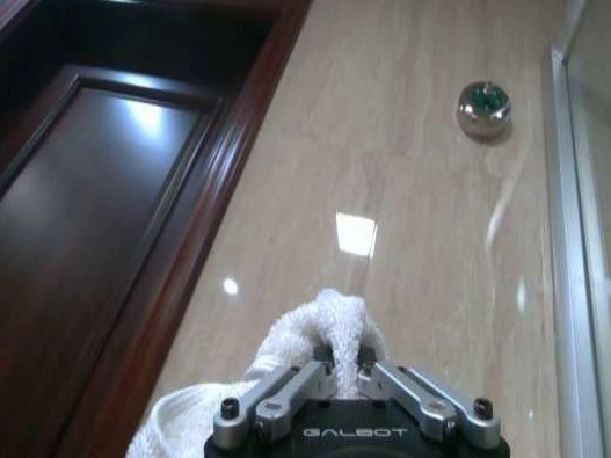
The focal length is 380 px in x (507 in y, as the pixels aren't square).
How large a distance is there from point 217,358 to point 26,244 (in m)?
0.54

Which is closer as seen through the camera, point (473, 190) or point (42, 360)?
point (473, 190)

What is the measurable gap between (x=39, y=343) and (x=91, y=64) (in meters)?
0.64

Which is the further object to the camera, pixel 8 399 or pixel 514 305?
pixel 8 399

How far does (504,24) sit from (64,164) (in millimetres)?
1019

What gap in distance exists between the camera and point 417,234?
0.56m

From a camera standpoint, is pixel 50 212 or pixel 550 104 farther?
pixel 50 212

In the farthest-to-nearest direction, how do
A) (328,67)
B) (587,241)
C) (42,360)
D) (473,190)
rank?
(328,67)
(42,360)
(473,190)
(587,241)

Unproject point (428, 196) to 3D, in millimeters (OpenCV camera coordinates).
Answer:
(200, -39, 598)

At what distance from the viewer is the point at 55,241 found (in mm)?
783

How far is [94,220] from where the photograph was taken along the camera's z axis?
2.601 ft

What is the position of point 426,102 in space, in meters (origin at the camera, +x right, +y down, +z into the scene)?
(0.229, -0.180, 0.701)

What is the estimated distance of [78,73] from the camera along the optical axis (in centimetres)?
105.2

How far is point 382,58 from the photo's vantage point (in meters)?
0.78

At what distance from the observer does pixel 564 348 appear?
0.44m

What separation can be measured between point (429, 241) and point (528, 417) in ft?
0.71

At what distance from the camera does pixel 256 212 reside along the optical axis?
24.59 inches

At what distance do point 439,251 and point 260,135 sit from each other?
1.197 feet

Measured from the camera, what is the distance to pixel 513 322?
0.48 metres

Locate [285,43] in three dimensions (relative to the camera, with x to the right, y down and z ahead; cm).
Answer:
(-4.3, -30.4, 82.4)

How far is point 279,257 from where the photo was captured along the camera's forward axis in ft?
1.89

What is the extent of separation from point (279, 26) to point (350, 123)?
287 mm

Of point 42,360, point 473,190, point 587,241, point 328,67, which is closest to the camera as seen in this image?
point 587,241
